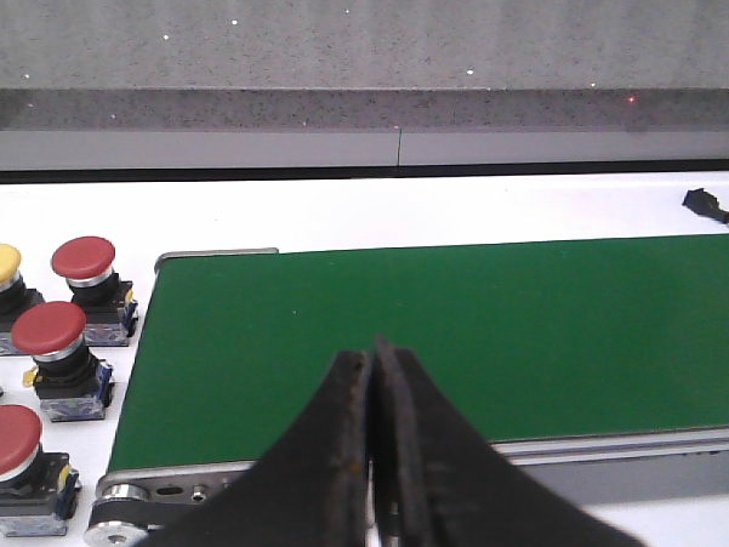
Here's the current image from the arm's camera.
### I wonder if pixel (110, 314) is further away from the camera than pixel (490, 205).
no

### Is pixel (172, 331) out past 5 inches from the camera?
yes

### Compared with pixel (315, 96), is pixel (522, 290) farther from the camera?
no

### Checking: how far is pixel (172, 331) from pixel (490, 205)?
12.7 inches

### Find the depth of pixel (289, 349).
13.2 inches

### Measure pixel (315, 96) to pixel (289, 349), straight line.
10.6 inches

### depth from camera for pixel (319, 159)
22.5 inches

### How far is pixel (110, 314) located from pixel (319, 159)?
9.9 inches

